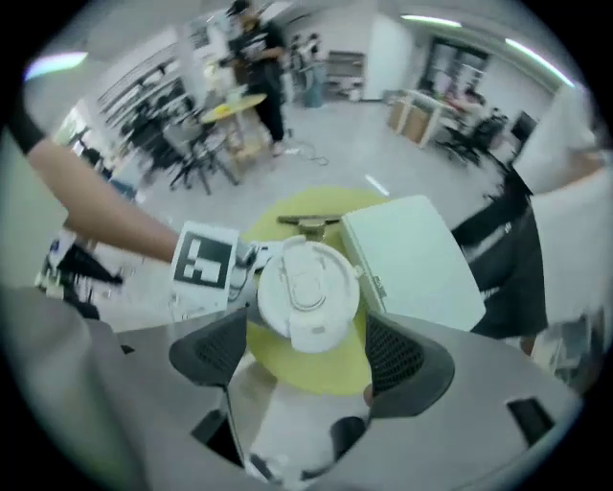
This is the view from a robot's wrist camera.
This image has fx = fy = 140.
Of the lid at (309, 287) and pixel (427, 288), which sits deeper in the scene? Pixel (427, 288), I'd say.
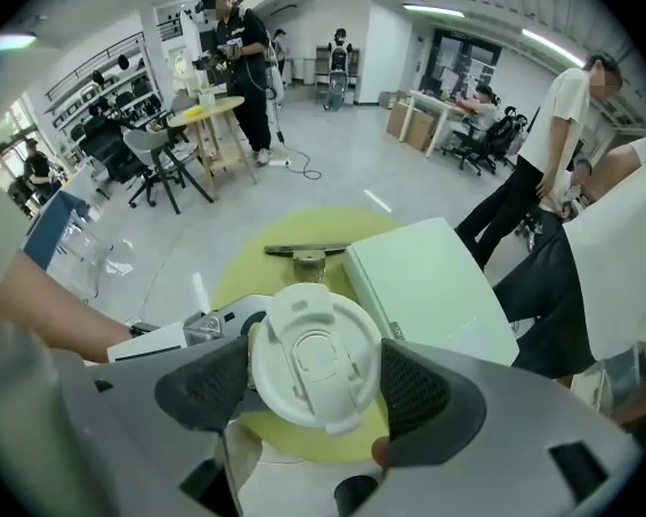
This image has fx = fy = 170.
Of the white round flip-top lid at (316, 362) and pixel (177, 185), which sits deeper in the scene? Pixel (177, 185), I'd say.
